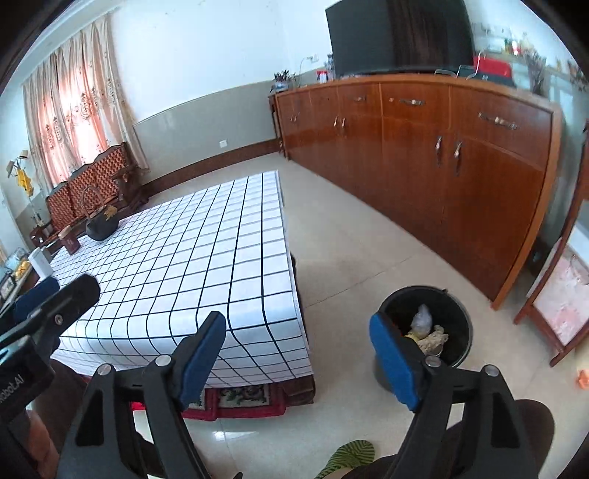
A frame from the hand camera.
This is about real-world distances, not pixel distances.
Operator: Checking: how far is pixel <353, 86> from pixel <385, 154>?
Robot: 42.2 cm
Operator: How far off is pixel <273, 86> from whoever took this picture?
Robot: 216.7 cm
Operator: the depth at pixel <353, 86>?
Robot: 92.3 cm
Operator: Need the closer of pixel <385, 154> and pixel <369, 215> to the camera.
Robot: pixel <385, 154>
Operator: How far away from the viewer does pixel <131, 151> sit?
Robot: 197.1 cm
